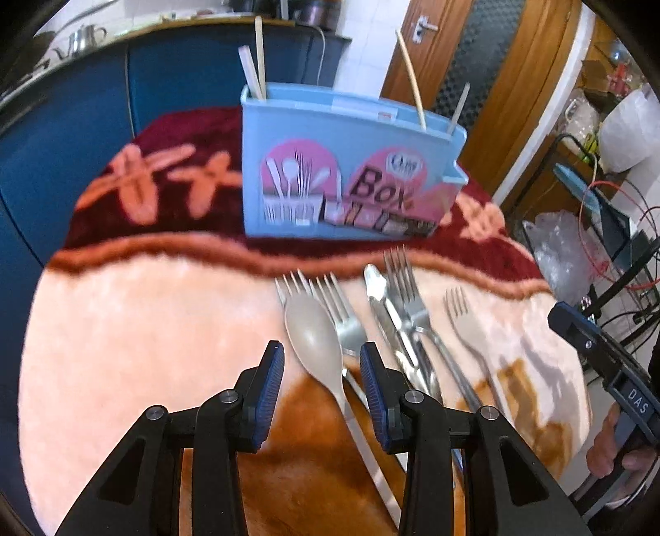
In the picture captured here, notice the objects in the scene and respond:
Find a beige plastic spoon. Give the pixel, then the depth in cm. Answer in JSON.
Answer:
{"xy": [317, 337], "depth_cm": 15.1}

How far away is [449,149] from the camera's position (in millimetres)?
151

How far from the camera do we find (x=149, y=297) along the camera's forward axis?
14.5cm

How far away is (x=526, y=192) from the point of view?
495mm

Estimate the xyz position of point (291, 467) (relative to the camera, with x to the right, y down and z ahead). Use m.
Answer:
(-0.018, 0.100, 0.110)

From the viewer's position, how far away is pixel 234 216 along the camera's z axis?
205mm

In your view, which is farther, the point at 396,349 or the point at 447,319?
the point at 447,319

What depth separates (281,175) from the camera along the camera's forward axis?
15.7 cm

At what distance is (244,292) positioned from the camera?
0.16 meters

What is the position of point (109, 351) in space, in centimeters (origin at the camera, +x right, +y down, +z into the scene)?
(-14.0, 4.5, 11.8)

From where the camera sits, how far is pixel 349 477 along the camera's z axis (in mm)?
111

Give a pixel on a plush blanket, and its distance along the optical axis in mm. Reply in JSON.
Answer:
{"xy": [136, 342], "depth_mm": 127}

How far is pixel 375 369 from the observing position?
9.3 cm

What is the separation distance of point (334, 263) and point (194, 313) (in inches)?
4.25

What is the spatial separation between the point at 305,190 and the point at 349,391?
0.440 ft

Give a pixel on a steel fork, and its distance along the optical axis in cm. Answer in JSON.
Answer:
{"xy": [335, 306], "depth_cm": 17.0}

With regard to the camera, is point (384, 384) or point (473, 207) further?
point (473, 207)

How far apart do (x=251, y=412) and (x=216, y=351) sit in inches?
3.14

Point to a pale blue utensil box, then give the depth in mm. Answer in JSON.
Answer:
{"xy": [346, 165], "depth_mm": 155}

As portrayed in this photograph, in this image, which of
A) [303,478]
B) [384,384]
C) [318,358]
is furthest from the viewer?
[318,358]

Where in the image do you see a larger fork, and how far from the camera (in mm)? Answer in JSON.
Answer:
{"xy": [402, 280], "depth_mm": 192}

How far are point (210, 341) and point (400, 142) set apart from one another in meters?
0.17
